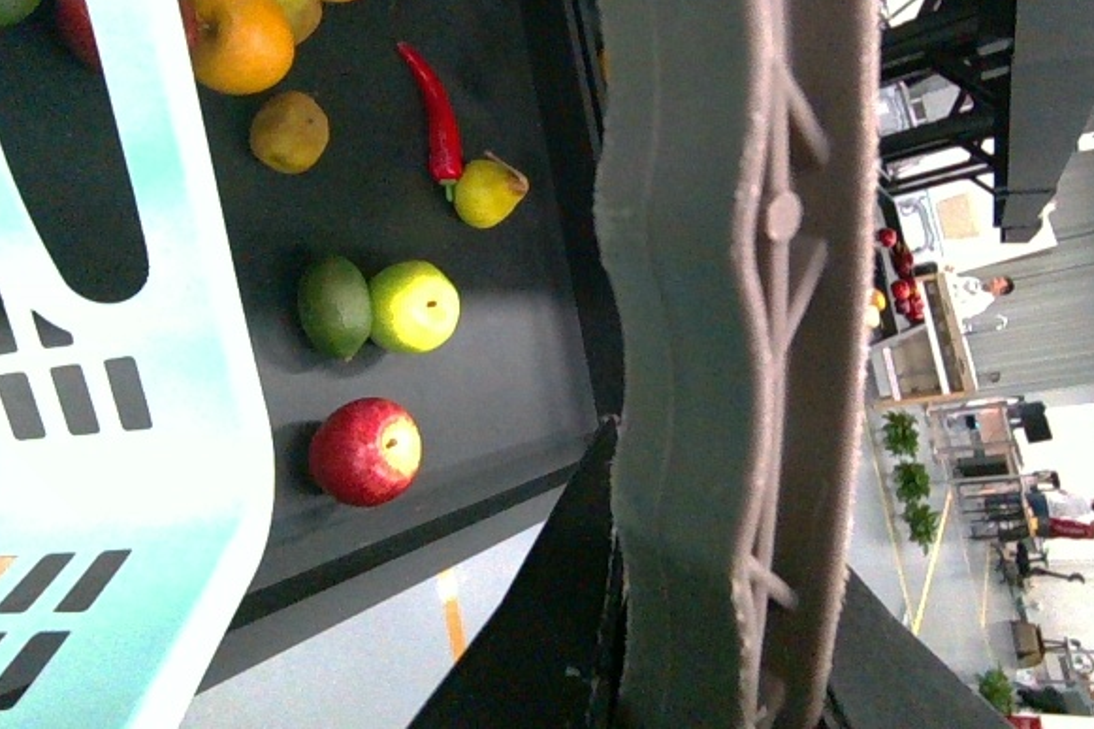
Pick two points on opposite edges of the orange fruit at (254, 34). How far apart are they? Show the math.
Physical span ≈ 6.0 cm
Endpoints: (199, 36), (290, 33)
Span in the image = √((290 - 199)² + (36 - 33)²) = 91 px
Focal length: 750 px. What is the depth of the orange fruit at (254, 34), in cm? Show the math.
Distance = focal length · physical span / span in the image = 750 · 6.0 / 91 = 49.5 cm
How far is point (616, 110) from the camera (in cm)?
6.8
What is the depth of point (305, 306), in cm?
56.0
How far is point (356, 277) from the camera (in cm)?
58.1
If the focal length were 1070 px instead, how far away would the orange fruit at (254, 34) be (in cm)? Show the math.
Distance = focal length · physical span / span in the image = 1070 · 6.0 / 91 = 70.5 cm
